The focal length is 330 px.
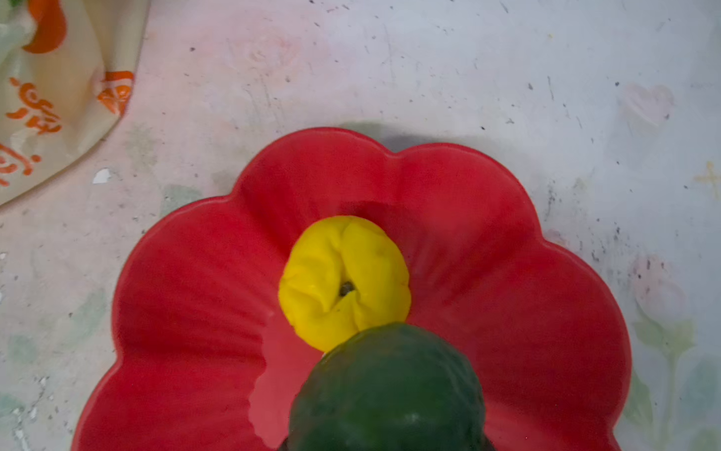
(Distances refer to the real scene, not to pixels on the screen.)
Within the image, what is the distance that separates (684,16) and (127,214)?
440 mm

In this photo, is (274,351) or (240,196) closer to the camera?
(240,196)

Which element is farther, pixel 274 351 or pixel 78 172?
pixel 78 172

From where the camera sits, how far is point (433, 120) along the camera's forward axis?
0.247 m

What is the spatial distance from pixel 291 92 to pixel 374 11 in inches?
3.57

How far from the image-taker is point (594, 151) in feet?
0.776

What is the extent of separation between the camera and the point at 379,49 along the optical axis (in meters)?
0.265

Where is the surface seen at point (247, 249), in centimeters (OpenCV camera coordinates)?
(-6.4, 1.4, 19.5)

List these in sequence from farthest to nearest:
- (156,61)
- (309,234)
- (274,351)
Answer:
(156,61) → (274,351) → (309,234)

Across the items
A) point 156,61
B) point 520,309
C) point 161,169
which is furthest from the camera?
point 156,61

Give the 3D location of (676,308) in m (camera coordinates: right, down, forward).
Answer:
(0.207, 0.050, 0.203)

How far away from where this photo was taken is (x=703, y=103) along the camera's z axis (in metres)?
0.245

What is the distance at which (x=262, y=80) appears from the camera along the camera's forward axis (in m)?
0.261

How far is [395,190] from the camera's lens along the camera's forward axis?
7.62 inches

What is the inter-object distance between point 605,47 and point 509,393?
0.835 ft

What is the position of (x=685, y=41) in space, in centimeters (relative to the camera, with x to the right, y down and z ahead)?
(25.5, -13.4, 26.1)

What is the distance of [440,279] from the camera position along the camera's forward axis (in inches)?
8.11

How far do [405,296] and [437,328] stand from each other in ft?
0.177

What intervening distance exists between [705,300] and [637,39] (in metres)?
0.190

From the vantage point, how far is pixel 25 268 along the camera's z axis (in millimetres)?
225

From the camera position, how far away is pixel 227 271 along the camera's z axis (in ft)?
0.638

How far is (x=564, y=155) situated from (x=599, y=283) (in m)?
0.111

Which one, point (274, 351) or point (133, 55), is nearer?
point (274, 351)
